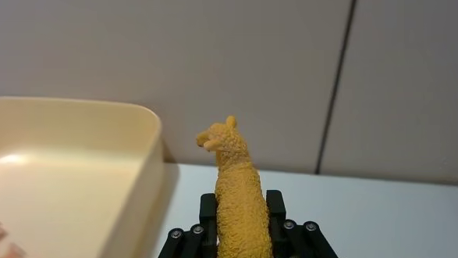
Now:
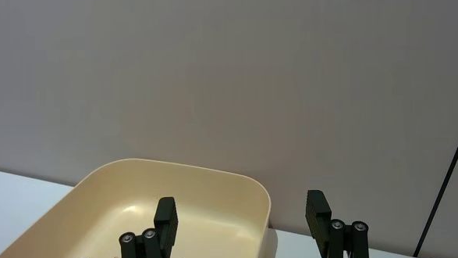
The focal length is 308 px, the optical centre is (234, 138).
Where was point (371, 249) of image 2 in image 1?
[274, 173]
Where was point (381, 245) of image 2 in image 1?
[283, 167]
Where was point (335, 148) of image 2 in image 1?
[221, 58]
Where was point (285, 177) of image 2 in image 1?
[176, 101]
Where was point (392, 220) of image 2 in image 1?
[290, 138]
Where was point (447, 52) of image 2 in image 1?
out of view
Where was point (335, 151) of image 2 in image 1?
[222, 62]
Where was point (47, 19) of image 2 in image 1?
out of view
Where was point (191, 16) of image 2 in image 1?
out of view
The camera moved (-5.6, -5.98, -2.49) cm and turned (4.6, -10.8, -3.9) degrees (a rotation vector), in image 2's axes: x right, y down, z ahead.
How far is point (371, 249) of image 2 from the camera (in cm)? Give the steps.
Same point in image 1: (274, 173)
Lens distortion: small
Without the rotation = (274, 173) rotated by (-4.6, 10.8, 3.9) degrees = (333, 205)
Disparity in y = 205 − 249 = -44 px
Pixels from centre = 205 − 138 = 67 px
Depth = (focal length × move down − pixels from centre × move ahead) ÷ disparity = (308 × (-5.98) − 67 × (-2.49)) ÷ (-44) = (-1841.84 − (-166.83)) ÷ (-44) = -1675.01 ÷ (-44) = 38.1 cm
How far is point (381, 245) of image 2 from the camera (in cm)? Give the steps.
Same point in image 1: (283, 167)
Lens distortion: small
Without the rotation = (283, 167) rotated by (-4.6, 10.8, 3.9) degrees = (343, 200)
Disparity in y = 200 − 245 = -45 px
Pixels from centre = 200 − 138 = 62 px
Depth = (focal length × move down − pixels from centre × move ahead) ÷ disparity = (308 × (-5.98) − 62 × (-2.49)) ÷ (-45) = (-1841.84 − (-154.38)) ÷ (-45) = -1687.46 ÷ (-45) = 37.5 cm
